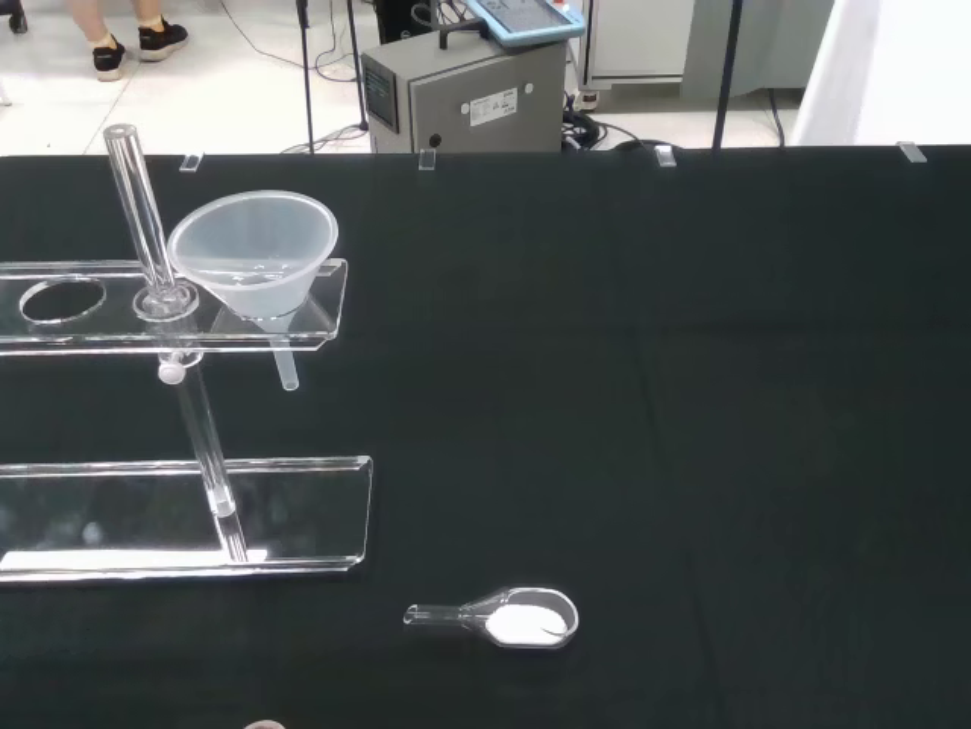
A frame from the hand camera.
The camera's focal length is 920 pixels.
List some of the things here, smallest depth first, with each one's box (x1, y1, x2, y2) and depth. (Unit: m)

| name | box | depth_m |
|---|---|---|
| white plastic funnel | [168, 191, 338, 390] | 0.531 |
| clear scoop | [404, 588, 578, 649] | 0.574 |
| clear acrylic funnel stand | [0, 125, 373, 582] | 0.643 |
| gray metal box | [361, 32, 566, 153] | 1.893 |
| black shoe | [93, 39, 126, 82] | 2.825 |
| black shoe | [140, 18, 188, 62] | 2.924 |

